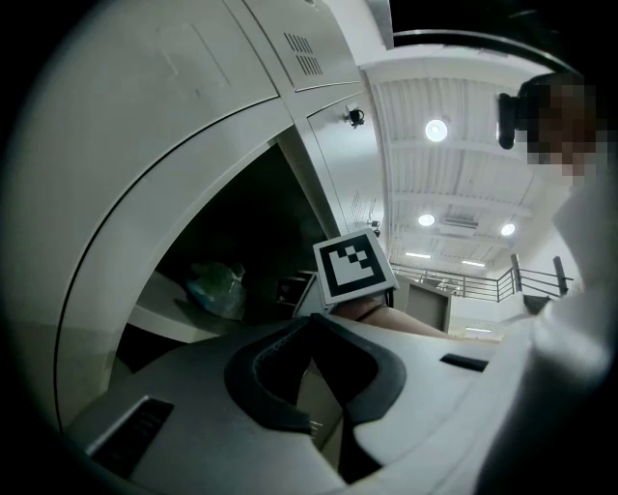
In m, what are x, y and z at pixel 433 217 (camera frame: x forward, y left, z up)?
(3.597, -3.696, 0.893)

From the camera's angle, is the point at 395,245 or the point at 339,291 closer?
the point at 339,291

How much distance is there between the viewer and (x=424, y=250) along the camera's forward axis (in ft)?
15.66

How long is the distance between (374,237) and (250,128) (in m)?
0.14

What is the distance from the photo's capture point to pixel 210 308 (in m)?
0.20

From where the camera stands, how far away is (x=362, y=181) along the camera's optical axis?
0.34 meters

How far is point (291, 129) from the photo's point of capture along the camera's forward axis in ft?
0.41

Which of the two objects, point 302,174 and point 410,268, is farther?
point 410,268

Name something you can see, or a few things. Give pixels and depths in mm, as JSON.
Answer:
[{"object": "bag", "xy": [218, 289], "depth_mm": 224}]

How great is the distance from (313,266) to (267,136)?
0.26m

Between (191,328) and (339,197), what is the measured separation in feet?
0.87

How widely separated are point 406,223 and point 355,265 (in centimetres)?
573.5

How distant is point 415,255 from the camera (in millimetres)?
4988

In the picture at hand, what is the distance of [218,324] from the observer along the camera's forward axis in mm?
176

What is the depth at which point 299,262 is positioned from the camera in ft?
1.10

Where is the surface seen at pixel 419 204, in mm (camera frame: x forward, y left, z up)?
(3800, -3365, 1302)

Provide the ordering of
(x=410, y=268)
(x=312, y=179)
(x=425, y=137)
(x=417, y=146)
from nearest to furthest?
(x=312, y=179) < (x=425, y=137) < (x=417, y=146) < (x=410, y=268)

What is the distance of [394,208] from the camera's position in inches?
174.23
